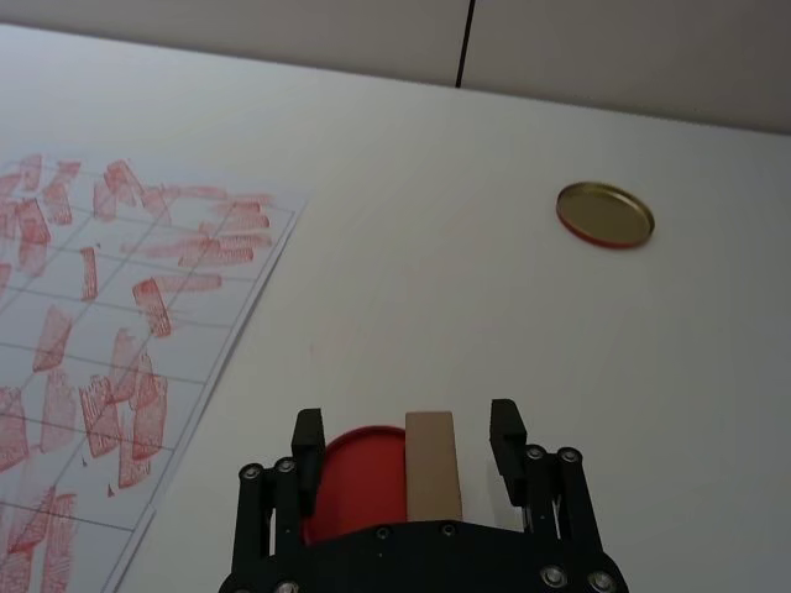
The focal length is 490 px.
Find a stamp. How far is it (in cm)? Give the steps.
Pixel: (431, 463)
Edge pixels: (405, 466), (457, 465)
Size in the image = sqrt((457 - 405)**2 + (466 - 465)**2) = 52 px
Real size ~ 2.0 cm
Distance from the camera = focal length * real size / size in the image = 490 * 2.0 / 52 = 18.8 cm
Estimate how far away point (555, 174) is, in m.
0.369
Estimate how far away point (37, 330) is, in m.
0.242
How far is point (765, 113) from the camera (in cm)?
44.4
